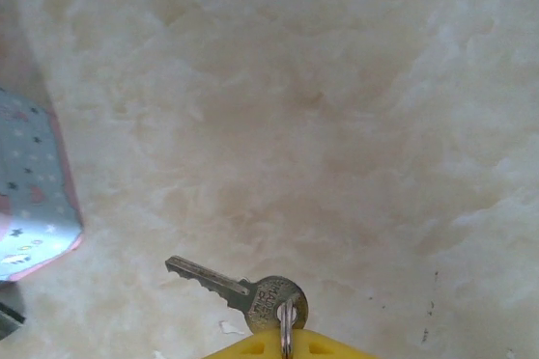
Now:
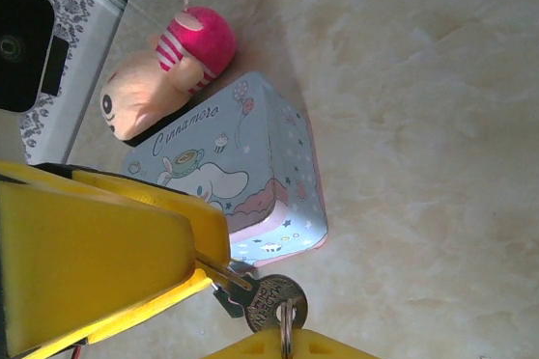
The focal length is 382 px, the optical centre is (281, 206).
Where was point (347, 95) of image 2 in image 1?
[90, 83]
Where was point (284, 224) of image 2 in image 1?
[13, 234]
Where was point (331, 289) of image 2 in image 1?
[92, 288]
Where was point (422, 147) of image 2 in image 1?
[160, 133]
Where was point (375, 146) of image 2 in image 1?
[120, 136]
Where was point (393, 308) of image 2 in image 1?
[148, 294]
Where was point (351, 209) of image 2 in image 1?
[103, 204]
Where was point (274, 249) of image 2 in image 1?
[22, 260]
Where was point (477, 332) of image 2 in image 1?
[216, 301]
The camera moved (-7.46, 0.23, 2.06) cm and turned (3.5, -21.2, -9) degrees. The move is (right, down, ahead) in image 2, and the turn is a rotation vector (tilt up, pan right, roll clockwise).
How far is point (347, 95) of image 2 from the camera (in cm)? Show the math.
Same point in image 1: (90, 83)
Lens distortion: small
With the camera's turn undone = (90, 83) rotated by (-3.5, 21.2, 9) degrees = (263, 104)
Shift in x = 263 - 347 = -84 px
Pixels from centre = 263 - 281 = -18 px
Depth = (focal length × move right - pixels from centre × move ahead) / shift = (382 × (-7.46) - (-18) × 2.06) / (-84) = (-2849.72 - (-37.08)) / (-84) = -2812.64 / (-84) = 33.5 cm
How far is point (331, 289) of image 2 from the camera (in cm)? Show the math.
Same point in image 1: (92, 288)
Lens distortion: small
With the camera's turn undone = (92, 288) rotated by (-3.5, 21.2, 9) degrees = (234, 285)
Shift in x = 234 - 331 = -97 px
Pixels from centre = 234 - 281 = -47 px
Depth = (focal length × move right - pixels from centre × move ahead) / shift = (382 × (-7.46) - (-47) × 2.06) / (-97) = (-2849.72 - (-96.82)) / (-97) = -2752.9 / (-97) = 28.4 cm
